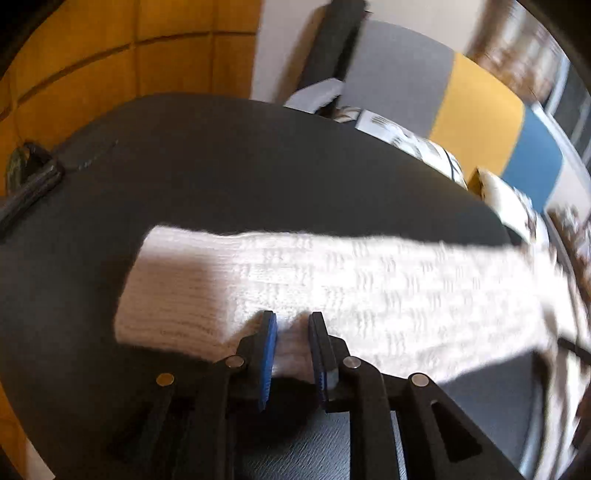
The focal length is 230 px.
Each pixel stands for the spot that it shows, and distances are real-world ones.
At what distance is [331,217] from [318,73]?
0.929m

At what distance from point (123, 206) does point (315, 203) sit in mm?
218

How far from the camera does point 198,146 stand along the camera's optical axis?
0.919ft

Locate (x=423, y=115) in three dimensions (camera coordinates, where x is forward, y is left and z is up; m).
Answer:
(0.666, -0.532, 0.573)

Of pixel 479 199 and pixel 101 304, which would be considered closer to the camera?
pixel 101 304

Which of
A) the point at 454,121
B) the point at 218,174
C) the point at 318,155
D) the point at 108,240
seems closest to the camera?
the point at 108,240

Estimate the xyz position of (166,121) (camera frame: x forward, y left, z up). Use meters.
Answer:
(0.333, 0.240, 0.262)

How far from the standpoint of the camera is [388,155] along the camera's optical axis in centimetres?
34.2

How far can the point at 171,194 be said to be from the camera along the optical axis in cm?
21.8

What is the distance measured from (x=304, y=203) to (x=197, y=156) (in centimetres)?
16.2

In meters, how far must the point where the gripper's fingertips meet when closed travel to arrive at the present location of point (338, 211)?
0.145

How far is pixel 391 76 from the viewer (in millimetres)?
621

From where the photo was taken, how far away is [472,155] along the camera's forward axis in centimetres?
66.0

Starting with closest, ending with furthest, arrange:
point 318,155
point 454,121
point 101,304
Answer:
1. point 101,304
2. point 318,155
3. point 454,121

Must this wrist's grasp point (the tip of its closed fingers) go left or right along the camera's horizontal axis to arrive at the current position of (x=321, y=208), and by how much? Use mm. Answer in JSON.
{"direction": "right", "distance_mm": 32}

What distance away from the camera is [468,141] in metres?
0.634

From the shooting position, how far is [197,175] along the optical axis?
241mm

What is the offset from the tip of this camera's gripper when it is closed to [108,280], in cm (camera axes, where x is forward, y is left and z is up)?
(2.0, 16.0, 1.4)

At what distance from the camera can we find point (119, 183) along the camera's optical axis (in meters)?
0.221

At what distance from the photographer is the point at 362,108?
75.9 cm

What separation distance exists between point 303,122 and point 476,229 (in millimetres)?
353

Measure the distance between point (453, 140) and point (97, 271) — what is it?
1110 millimetres

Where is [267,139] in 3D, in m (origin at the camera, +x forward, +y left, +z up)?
(0.309, 0.035, 0.177)

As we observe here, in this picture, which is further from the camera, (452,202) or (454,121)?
(454,121)
